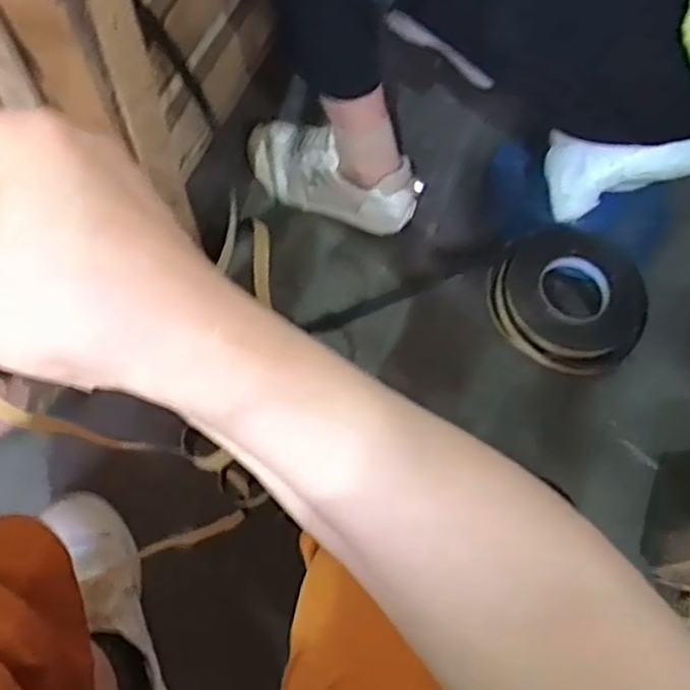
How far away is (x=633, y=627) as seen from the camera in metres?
0.225

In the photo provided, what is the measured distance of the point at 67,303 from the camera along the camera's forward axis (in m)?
0.179

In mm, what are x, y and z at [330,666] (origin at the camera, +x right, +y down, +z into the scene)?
(-7, 142, 319)

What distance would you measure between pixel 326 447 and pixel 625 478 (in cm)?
63.8

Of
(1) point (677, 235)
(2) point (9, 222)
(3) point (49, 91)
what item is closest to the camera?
(2) point (9, 222)

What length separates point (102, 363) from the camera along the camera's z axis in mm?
185

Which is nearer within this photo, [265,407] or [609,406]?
[265,407]

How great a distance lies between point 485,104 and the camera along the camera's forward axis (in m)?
0.914

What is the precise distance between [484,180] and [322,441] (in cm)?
74.8

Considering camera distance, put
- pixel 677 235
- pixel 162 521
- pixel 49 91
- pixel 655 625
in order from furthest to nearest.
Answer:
pixel 677 235
pixel 162 521
pixel 49 91
pixel 655 625

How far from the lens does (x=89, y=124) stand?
1.704 ft

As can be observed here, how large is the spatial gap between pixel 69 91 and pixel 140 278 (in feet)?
1.240

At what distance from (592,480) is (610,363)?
12.8 centimetres

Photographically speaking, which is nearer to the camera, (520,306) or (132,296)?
(132,296)

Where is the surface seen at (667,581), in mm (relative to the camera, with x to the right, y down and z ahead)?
(312, 229, 698)

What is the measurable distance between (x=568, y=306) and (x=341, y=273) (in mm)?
262

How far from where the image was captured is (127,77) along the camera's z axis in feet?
1.615

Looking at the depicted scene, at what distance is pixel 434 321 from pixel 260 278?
21.3 centimetres

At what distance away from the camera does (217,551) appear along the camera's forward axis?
27.33 inches

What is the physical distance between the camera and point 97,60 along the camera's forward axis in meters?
0.472

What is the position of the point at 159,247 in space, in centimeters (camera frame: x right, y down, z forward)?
(-4.8, -2.5, 18.5)

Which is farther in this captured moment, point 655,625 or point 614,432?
point 614,432

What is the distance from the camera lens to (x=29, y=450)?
2.487ft
